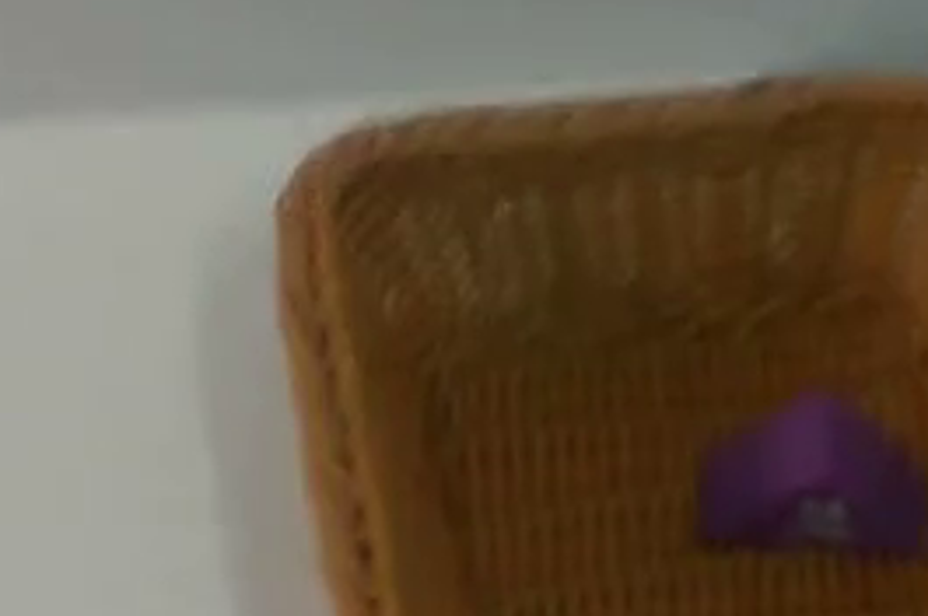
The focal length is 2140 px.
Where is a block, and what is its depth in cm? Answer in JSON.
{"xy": [810, 477], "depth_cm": 54.9}
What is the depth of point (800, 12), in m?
0.688
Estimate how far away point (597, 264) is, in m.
0.604
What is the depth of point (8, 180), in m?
0.646
